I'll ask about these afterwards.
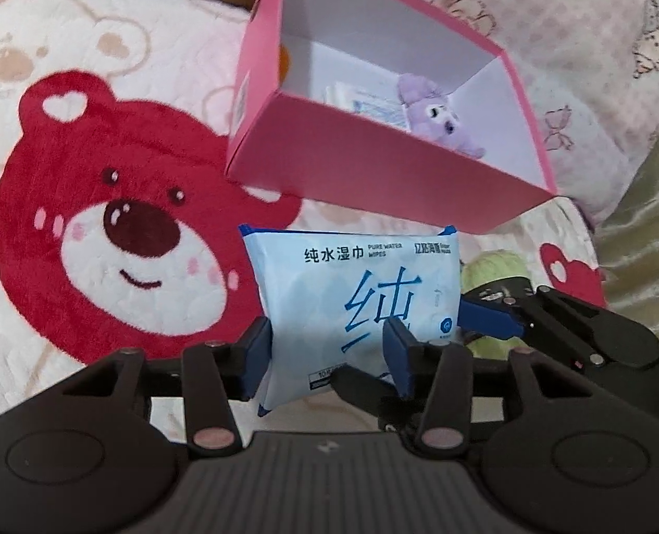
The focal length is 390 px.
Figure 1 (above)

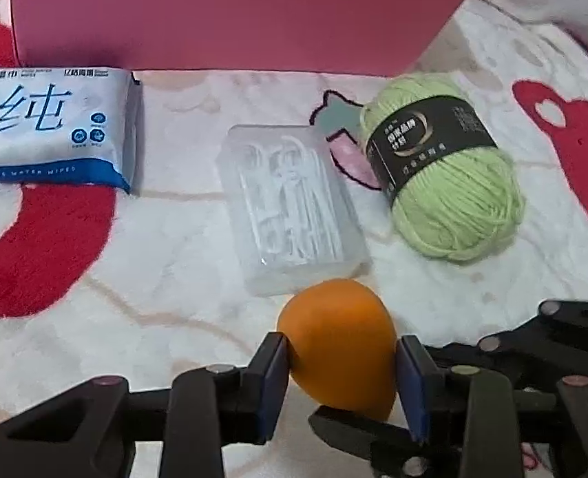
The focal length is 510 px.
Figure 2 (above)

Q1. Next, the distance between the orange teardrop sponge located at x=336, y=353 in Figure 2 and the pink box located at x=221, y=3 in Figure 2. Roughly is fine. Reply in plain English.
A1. Roughly 211 millimeters.

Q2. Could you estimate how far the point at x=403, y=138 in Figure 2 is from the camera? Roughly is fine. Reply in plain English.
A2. Maybe 279 millimeters.

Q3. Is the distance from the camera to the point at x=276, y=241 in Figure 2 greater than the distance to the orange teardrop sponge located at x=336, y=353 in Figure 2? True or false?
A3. True.

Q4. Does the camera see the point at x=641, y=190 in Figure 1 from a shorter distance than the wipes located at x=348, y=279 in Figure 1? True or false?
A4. False.

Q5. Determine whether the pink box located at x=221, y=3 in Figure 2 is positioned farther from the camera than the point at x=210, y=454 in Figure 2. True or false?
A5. True.

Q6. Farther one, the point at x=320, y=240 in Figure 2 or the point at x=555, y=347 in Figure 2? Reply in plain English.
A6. The more distant is the point at x=320, y=240 in Figure 2.

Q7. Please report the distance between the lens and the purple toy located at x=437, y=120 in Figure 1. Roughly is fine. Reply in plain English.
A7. Close to 374 millimeters.

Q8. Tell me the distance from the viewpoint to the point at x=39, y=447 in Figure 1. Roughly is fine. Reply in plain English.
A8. Roughly 50 millimeters from the viewpoint.

